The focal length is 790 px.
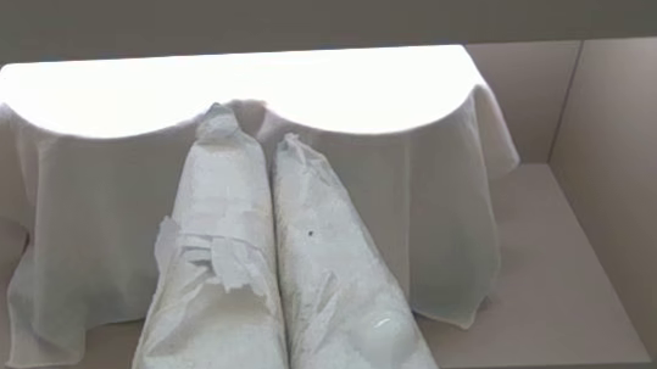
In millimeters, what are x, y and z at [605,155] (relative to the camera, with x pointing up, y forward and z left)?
(33, 993, -316)

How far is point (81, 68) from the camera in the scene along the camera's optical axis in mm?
825

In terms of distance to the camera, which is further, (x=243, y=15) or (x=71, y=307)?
(x=71, y=307)

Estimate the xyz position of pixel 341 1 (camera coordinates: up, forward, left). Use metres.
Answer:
(0.129, 0.577, -0.006)

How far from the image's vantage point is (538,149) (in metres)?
1.144

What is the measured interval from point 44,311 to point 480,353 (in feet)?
1.566

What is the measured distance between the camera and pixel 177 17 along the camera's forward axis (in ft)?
1.856

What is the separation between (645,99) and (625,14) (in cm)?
30.3

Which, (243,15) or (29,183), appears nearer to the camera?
(243,15)

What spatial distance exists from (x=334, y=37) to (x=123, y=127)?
0.273 metres

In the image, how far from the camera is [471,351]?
0.890m

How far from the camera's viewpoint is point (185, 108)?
2.574 ft

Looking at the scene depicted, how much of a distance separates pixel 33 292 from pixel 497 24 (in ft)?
1.840

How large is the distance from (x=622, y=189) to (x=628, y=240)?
0.194 feet

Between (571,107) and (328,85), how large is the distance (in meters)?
0.411

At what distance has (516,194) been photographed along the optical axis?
3.614ft

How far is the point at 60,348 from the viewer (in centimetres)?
83.4

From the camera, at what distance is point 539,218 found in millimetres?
1060

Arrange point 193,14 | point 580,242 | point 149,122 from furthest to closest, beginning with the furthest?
point 580,242
point 149,122
point 193,14

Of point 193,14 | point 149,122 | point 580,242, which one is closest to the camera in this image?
point 193,14

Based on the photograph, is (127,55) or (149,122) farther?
(149,122)

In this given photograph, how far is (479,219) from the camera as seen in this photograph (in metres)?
0.858

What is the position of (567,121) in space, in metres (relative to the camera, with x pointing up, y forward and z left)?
(0.081, 1.093, -0.301)
